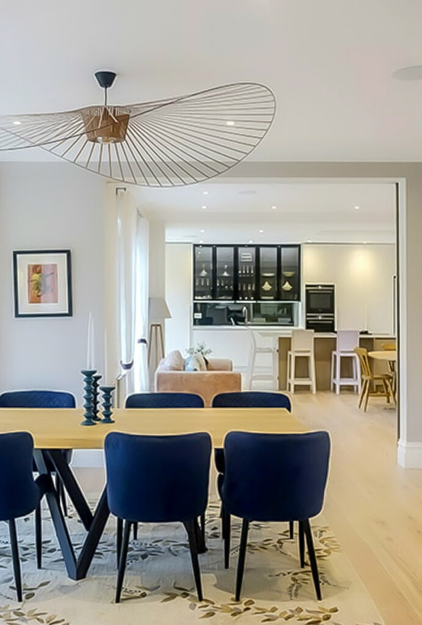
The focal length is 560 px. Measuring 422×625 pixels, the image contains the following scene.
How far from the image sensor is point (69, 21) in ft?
7.73

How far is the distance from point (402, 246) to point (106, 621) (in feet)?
12.5

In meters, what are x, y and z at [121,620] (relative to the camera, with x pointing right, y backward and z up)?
(-0.40, -2.53, -1.39)

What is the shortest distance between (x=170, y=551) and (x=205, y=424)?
0.80 m

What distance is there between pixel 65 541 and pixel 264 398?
1505 millimetres

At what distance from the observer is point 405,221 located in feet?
16.0

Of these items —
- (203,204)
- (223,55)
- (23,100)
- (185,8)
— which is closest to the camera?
(185,8)

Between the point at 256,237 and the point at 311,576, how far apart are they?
8.26m

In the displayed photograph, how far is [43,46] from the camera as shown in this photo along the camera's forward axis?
2.61 m

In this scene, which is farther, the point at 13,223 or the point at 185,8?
the point at 13,223

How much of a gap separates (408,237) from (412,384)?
1.27 metres

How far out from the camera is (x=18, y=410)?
3.54 meters

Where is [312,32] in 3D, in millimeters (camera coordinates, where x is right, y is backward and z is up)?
(445, -2453, 1221)

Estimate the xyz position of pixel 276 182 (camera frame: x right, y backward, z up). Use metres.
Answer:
(0.58, -4.97, 1.15)

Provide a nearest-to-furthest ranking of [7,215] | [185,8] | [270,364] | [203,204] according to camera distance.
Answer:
1. [185,8]
2. [7,215]
3. [203,204]
4. [270,364]

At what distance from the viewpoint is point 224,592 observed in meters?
2.78

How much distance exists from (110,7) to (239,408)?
2.42 m

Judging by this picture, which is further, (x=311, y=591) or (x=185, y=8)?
(x=311, y=591)

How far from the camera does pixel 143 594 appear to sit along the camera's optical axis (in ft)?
9.07

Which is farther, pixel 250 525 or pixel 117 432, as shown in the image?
pixel 250 525

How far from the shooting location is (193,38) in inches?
99.2

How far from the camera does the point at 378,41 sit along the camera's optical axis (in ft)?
8.36

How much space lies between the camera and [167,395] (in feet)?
12.6
